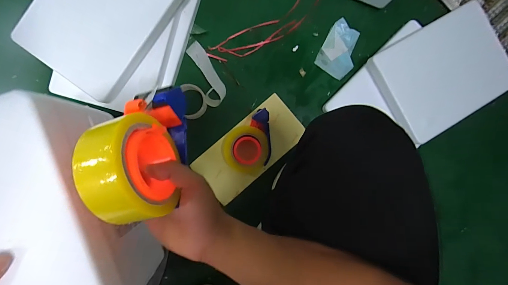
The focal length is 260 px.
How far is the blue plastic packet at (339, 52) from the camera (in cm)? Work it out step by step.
Edges: (351, 28), (328, 74)
Physical span: about 14.5 cm
Apparent span = sqrt((351 - 328)^2 + (74 - 28)^2) = 51 px
Depth = focal length * physical span / apparent span = 260 * 14.5 / 51 = 73.9 cm
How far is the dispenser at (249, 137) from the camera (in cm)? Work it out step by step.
Edges: (258, 109), (257, 172)
Physical span: about 17.0 cm
Apparent span = sqrt((258 - 257)^2 + (172 - 109)^2) = 63 px
Depth = focal length * physical span / apparent span = 260 * 17.0 / 63 = 70.2 cm
